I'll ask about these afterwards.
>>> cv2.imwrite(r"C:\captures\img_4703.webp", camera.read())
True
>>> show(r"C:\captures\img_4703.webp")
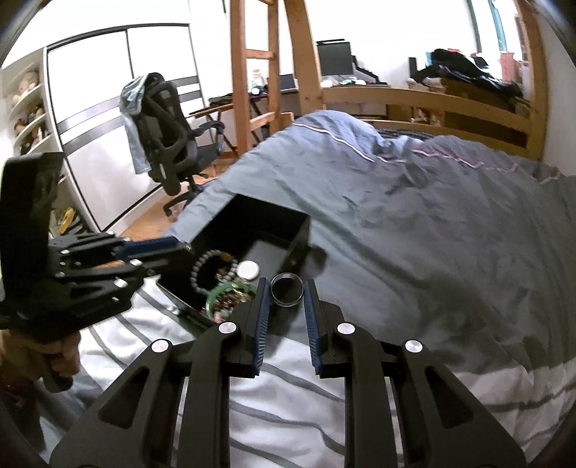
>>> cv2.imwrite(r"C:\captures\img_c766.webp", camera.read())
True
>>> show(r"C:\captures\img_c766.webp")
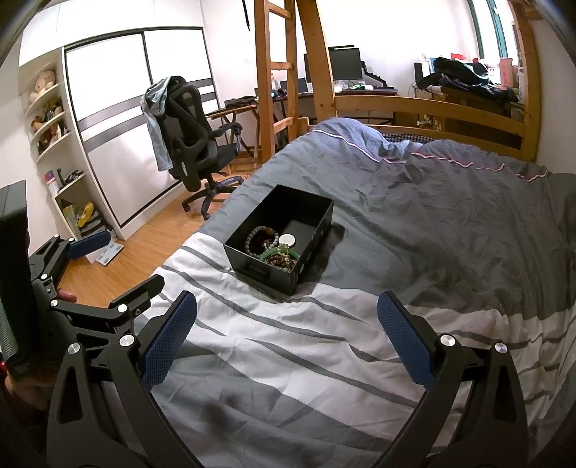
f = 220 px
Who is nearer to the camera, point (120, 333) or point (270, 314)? Point (120, 333) is nearer.
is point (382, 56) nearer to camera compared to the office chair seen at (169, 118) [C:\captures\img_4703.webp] Nope.
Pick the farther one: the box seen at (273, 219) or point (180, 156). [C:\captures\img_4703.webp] Farther: point (180, 156)
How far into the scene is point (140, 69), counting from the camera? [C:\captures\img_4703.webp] 53.4 in.
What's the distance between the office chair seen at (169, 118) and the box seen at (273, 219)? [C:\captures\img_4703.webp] Around 49.4 in.
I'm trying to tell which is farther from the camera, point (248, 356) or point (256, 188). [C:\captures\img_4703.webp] Point (256, 188) is farther.
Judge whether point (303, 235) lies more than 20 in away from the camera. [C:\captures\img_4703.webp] Nope.
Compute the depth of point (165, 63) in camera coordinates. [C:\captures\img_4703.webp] 61.9 in, roughly.
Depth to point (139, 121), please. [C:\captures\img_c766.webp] About 61.0 in.
